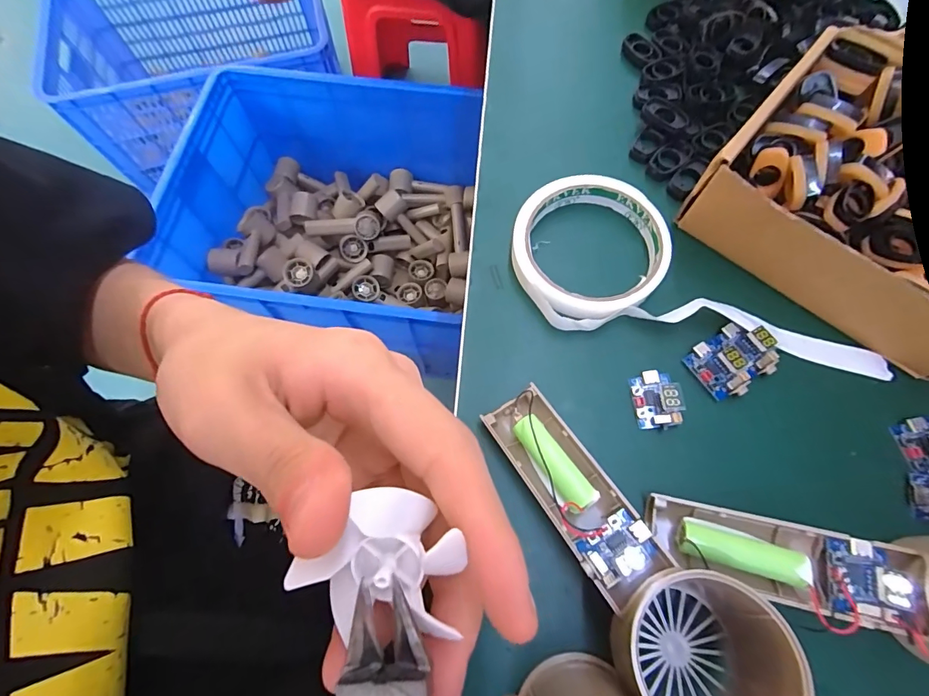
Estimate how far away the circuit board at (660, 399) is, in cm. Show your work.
Opposite edges: (656, 370), (656, 429)
Real size ≈ 3.2 cm
Apparent size = 429 - 370 = 59 px
Focal length ≈ 440 px
Depth = focal length · real size / apparent size = 440 · 3.2 / 59 = 23.9 cm
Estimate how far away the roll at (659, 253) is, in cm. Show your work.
Opposite edges: (530, 298), (880, 355)
Real size ≈ 21.3 cm
Apparent size = √((880 - 530)² + (355 - 298)²) = 355 px
Depth = focal length · real size / apparent size = 440 · 21.3 / 355 = 26.4 cm
